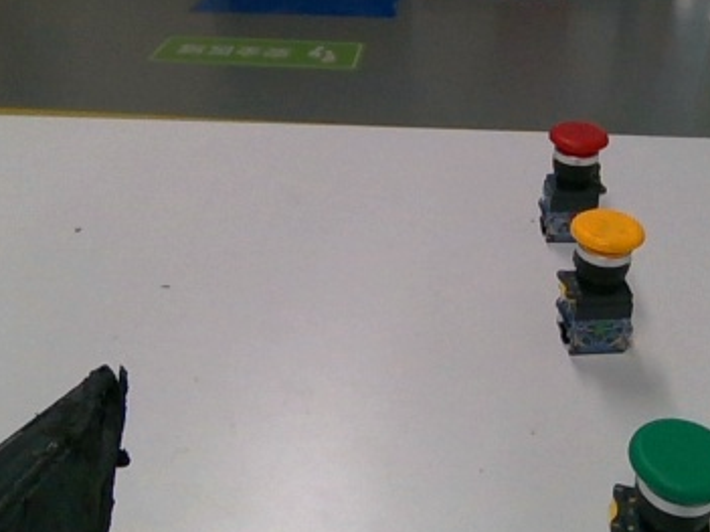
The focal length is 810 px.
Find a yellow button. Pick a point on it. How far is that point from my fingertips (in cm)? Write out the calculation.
Where the fingertips would meet: at (445, 394), depth ~ 10.0 cm
Yellow button: at (607, 233), depth ~ 40.7 cm
Ahead = object depth - fingertip depth = 40.7 - 10.0 = 30.7 cm
Right of the fingertips ~ 10.6 cm
Down from the fingertips ~ -1.2 cm
Total distance = sqrt(ahead**2 + right**2 + down**2) = sqrt(30.7**2 + 10.6**2 + (-1.2)**2) = 32.5 cm
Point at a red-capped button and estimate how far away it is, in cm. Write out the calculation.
Pixel: (575, 138)
Edge pixels: (551, 139), (607, 139)
Size in the image = 607 - 551 = 56 px
Physical size ~ 3.5 cm
Distance from the camera = focal length * physical size / size in the image = 810 * 3.5 / 56 = 50.6 cm
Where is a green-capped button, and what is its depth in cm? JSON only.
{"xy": [684, 462], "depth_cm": 27.3}
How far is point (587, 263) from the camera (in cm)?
41.1
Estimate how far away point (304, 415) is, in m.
0.400
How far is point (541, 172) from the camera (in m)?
0.617
